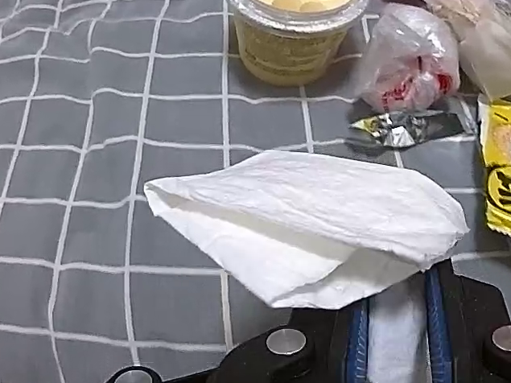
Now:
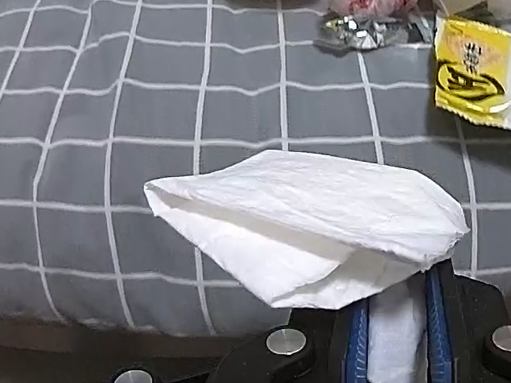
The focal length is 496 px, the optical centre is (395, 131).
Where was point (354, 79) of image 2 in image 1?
hidden
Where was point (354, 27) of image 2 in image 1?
[390, 124]
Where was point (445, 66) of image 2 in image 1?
[494, 172]
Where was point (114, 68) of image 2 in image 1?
[124, 179]
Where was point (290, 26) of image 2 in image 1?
[318, 121]
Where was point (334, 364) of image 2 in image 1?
on the gripper
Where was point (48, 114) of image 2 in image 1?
[56, 231]
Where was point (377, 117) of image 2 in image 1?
hidden
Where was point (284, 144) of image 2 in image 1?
hidden
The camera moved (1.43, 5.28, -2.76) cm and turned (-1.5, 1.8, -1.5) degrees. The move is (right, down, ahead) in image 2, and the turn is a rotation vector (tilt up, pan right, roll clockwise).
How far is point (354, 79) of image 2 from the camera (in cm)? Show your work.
Same point in image 1: hidden, so can't triangulate
Estimated depth ≈ 29.0 cm
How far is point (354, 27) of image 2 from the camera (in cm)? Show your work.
Same point in image 1: (390, 124)
Lens distortion: small
Without the rotation = (390, 124) rotated by (1.5, -1.8, 1.5) degrees = (375, 111)
Parallax in y = 111 − 27 = 84 px
Pixels from centre = 111 − 131 = -20 px
Depth = (focal length × move down − pixels from centre × move ahead) ÷ parallax = (496 × 5.28 − (-20) × (-2.76)) ÷ 84 = (2618.88 − 55.2) ÷ 84 = 2563.68 ÷ 84 = 30.5 cm
